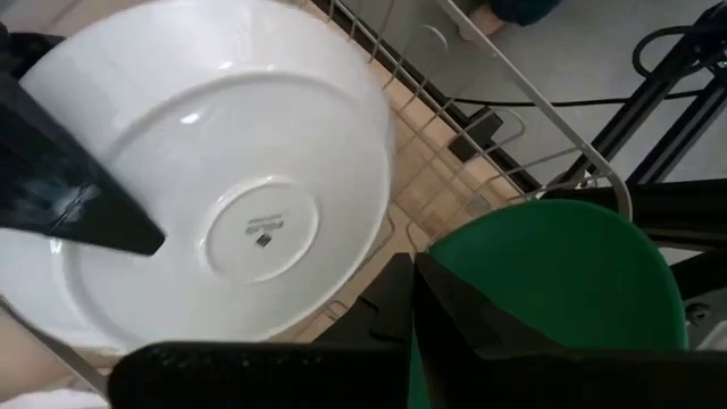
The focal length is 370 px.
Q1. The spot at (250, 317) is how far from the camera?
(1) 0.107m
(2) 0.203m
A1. 2

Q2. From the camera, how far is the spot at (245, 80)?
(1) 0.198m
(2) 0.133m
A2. 2

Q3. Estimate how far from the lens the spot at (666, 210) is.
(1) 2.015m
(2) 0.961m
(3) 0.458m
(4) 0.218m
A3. 4

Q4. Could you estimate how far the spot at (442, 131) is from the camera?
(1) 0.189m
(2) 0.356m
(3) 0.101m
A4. 2

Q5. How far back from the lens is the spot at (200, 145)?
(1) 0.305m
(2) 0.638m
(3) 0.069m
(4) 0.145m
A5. 4

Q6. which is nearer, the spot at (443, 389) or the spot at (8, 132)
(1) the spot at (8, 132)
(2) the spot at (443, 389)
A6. 2

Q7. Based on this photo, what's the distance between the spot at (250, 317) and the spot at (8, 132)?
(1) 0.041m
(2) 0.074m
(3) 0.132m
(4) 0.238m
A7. 3

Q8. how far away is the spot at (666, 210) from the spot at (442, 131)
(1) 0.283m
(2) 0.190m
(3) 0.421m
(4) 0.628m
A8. 2

